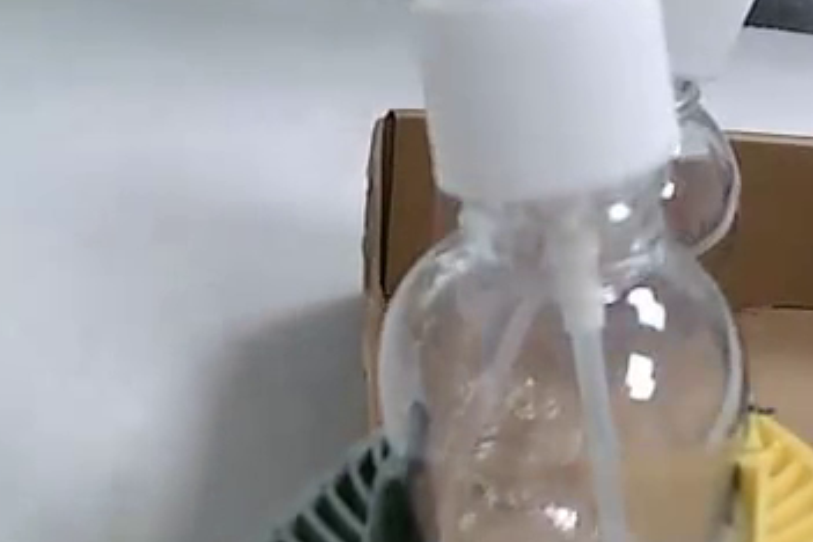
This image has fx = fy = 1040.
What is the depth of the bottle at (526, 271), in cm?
11.1
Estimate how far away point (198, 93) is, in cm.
34.5
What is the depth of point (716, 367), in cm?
11.1
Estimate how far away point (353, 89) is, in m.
0.358
